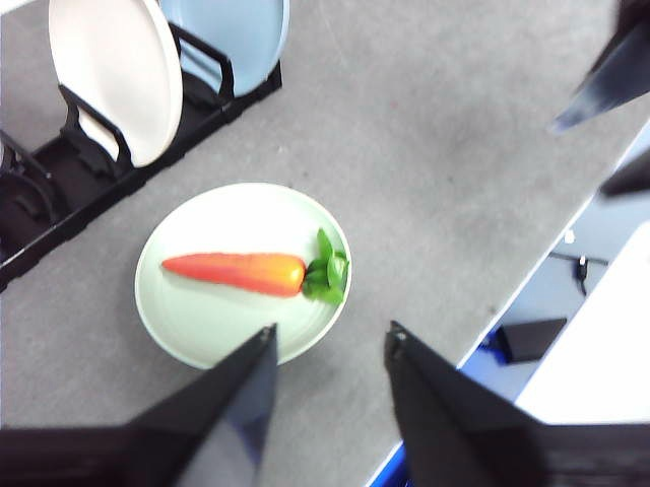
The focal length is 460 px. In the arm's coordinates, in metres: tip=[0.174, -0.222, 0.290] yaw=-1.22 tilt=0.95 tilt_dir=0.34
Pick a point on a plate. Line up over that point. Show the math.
Plate: pixel (199, 320)
Where the gripper would land: (330, 476)
Error right in the picture ≈ -0.119 m
Error up in the picture ≈ 0.128 m
Picture right, in the arm's axes = (cos(yaw), sin(yaw)) = (cos(-1.22), sin(-1.22)) = (0.344, -0.939)
Picture up, in the arm's axes = (-sin(yaw), cos(yaw)) = (0.939, 0.344)
Move = error right × picture right + error up × picture up = -0.119 × (0.344, -0.939) + 0.128 × (0.939, 0.344) = (0.079, 0.156) m
New position = tip + move = (0.174, -0.222) + (0.079, 0.156) = (0.253, -0.066) m
Distance to move = √(0.079² + 0.156²) = 0.175 m
Lined up before the move (within 0.02 m)? 0.175 ≥ 0.02, so no
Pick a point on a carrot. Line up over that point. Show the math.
Carrot: pixel (276, 274)
Where the gripper would land: (330, 476)
Error right in the picture ≈ -0.048 m
Error up in the picture ≈ 0.161 m
Picture right, in the arm's axes = (cos(yaw), sin(yaw)) = (cos(-1.22), sin(-1.22)) = (0.344, -0.939)
Picture up, in the arm's axes = (-sin(yaw), cos(yaw)) = (0.939, 0.344)
Move = error right × picture right + error up × picture up = -0.048 × (0.344, -0.939) + 0.161 × (0.939, 0.344) = (0.135, 0.100) m
New position = tip + move = (0.174, -0.222) + (0.135, 0.100) = (0.309, -0.122) m
Distance to move = √(0.135² + 0.100²) = 0.168 m
Lined up before the move (within 0.02 m)? 0.168 ≥ 0.02, so no
